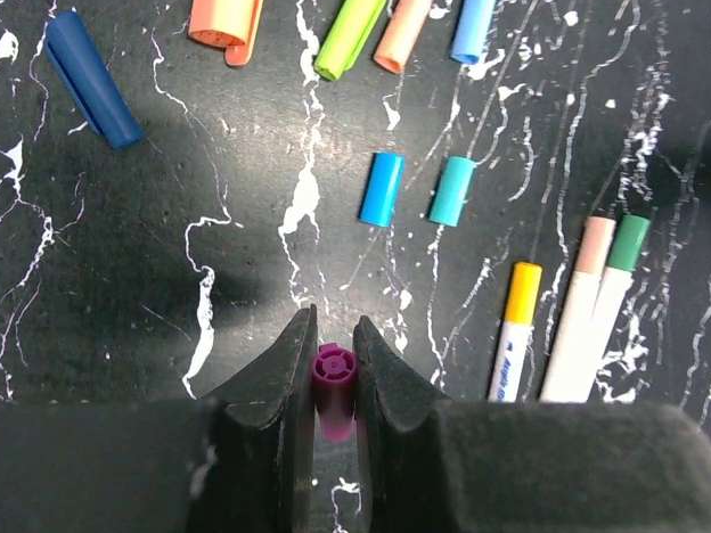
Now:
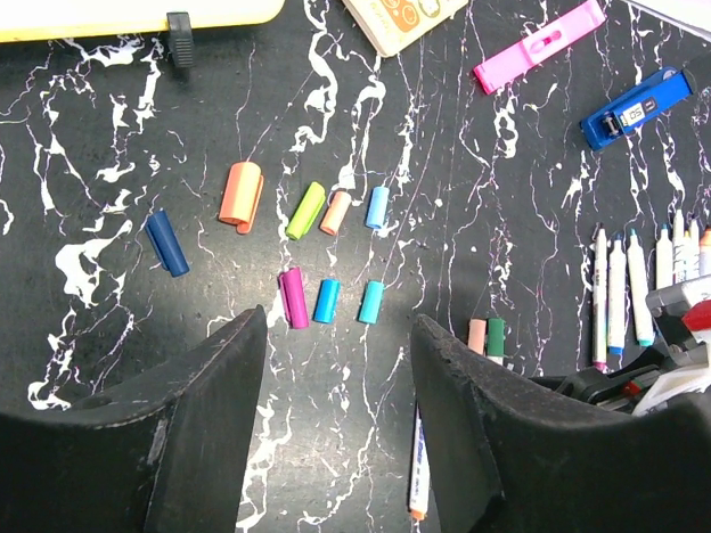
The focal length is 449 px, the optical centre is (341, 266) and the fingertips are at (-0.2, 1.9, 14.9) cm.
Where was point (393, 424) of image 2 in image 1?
[465, 365]
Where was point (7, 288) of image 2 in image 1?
out of view
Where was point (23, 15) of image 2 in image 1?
out of view
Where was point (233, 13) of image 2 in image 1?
out of view
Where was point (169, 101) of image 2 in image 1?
out of view
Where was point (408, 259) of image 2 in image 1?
[512, 118]
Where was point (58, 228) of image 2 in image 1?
out of view
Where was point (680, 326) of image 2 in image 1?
out of view
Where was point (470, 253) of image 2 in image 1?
[604, 110]
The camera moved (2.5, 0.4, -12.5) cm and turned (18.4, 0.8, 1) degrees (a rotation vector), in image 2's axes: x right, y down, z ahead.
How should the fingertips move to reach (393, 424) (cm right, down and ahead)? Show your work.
In image 1: (465, 365)
Lens distortion: small
With the camera's turn undone = (465, 365) rotated by (-18.4, -0.8, -1) degrees = (478, 531)
Shift in y = 531 − 424 = 107 px
Pixels from centre = 531 − 266 = 265 px
Depth = (focal length × move down − pixels from centre × move ahead) / shift = (449 × 0.4 − 265 × (-12.5)) / 107 = (179.6 − (-3312.5)) / 107 = 3492.1 / 107 = 32.6 cm
Right of the camera = (x − centre x) × depth / focal length = (393 − 341) × 32.6 / 449 = 3.8 cm
Down from the camera = (y − centre y) × depth / focal length = (424 − 266) × 32.6 / 449 = 11.5 cm
From the fingertips = (right, down, depth) − fingertips = (3.8, 11.5, 32.6) − (-0.2, 1.9, 14.9) = (4.0, 9.6, 17.7) cm
Would the fingertips close on that exact spot? no
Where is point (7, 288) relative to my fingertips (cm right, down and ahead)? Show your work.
In image 1: out of view, so can't triangulate
Depth ≈ 25.6 cm
Right of the camera ≈ -19.4 cm
Down from the camera ≈ 1.3 cm
From the fingertips = (right, down, depth) − fingertips = (-19.4, 1.3, 25.6) − (-0.2, 1.9, 14.9) = (-19.2, -0.6, 10.7) cm
Would the fingertips close on that exact spot? no
